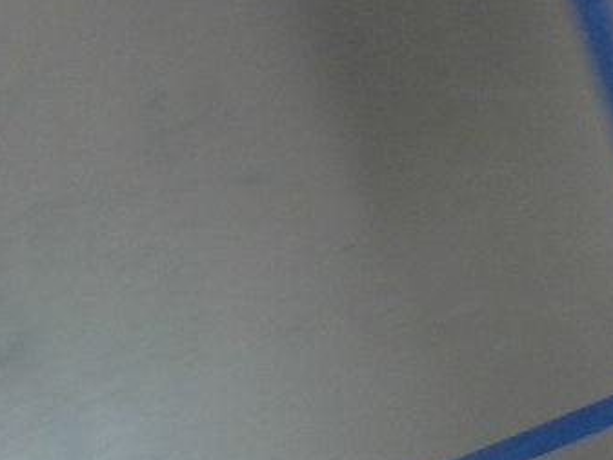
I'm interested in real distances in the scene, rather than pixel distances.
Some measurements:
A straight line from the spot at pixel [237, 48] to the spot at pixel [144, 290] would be 8 cm long.
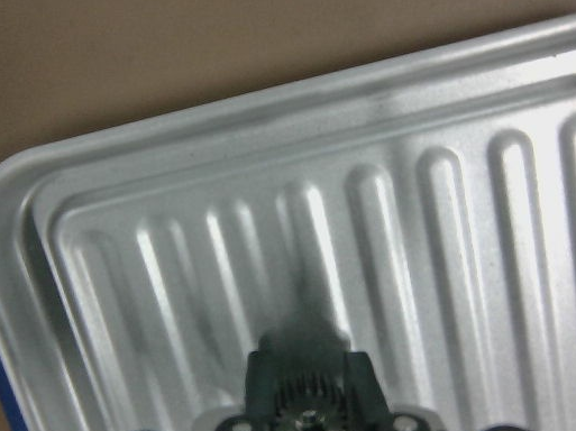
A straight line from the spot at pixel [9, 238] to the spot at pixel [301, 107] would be 9 cm long.
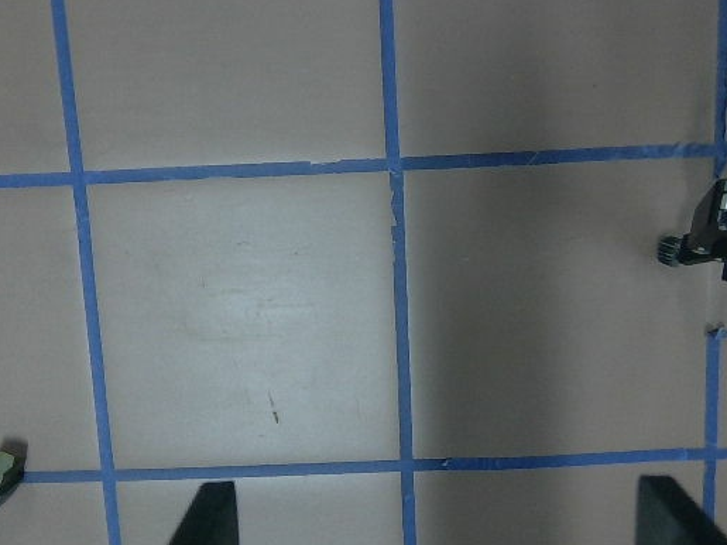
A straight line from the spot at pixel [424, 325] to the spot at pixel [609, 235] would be 16 cm long.
